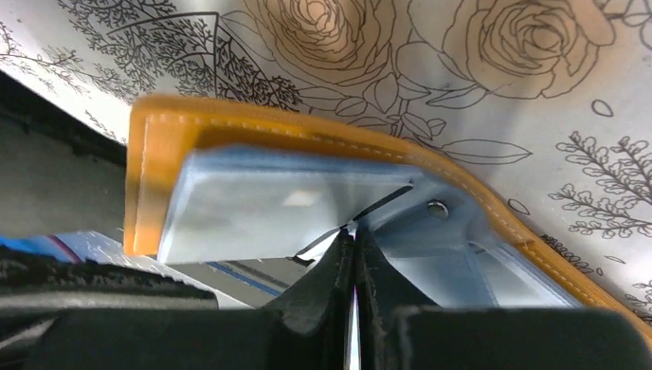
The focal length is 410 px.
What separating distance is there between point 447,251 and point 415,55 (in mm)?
61

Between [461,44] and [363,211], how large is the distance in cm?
6.3

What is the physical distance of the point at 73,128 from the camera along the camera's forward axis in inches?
4.44

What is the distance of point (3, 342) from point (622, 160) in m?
0.14

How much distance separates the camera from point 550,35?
0.07 m

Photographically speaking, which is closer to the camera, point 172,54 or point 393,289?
point 393,289

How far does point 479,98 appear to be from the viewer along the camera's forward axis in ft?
0.28

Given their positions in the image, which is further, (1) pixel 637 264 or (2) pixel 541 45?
(1) pixel 637 264

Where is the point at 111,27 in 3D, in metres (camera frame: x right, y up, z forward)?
(-0.063, 0.047, 0.126)

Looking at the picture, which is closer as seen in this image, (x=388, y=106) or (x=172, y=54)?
(x=388, y=106)

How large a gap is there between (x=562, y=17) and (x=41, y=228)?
14.9 centimetres

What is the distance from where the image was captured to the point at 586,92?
0.07 metres

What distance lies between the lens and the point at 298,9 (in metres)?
0.09

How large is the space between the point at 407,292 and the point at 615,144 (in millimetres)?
52

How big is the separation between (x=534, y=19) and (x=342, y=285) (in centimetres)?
6.9

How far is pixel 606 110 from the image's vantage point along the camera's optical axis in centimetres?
7.3

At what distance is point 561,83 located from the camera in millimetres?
73

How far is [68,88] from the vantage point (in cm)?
17.2

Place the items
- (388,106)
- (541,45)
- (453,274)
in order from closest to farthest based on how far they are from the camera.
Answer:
(541,45) → (388,106) → (453,274)

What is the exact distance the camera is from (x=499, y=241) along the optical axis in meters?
0.11

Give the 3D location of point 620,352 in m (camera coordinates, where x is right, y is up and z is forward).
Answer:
(0.023, -0.013, 0.030)

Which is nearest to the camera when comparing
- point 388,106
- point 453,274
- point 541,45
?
point 541,45

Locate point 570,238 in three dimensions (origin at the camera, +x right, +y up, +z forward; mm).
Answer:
(65, -14, 104)
